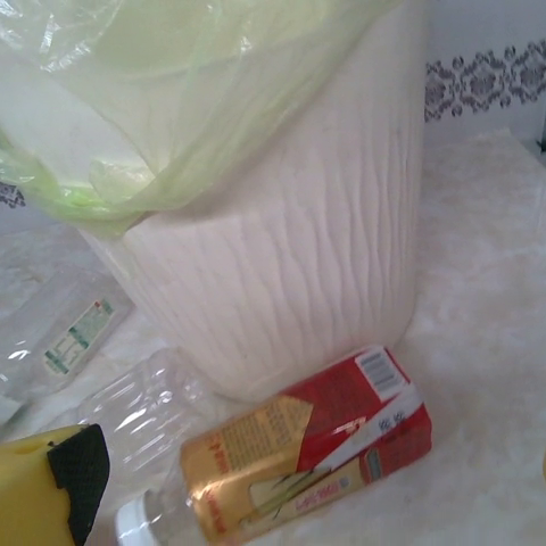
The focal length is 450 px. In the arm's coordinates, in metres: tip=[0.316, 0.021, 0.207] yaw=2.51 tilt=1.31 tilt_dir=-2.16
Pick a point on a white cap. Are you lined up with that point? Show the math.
White cap: pixel (132, 523)
Spot straight below the gripper: below the picture
Offset right in the picture ~ -0.132 m
Offset up in the picture ~ 0.047 m
Picture right, in the arm's axes = (cos(yaw), sin(yaw)) = (cos(2.51), sin(2.51)) = (-0.807, 0.590)
Picture up, in the arm's axes = (-sin(yaw), cos(yaw)) = (-0.590, -0.807)
Move = offset right * picture right + offset up * picture up = -0.132 * (-0.807, 0.590) + 0.047 * (-0.590, -0.807) = (0.079, -0.116) m
New position = tip + move = (0.316, 0.021) + (0.079, -0.116) = (0.395, -0.095) m
Length of the move = sqrt(0.079**2 + (-0.116)**2) = 0.140 m
Lined up (within 0.02 m)? 0.140 >= 0.02, so no
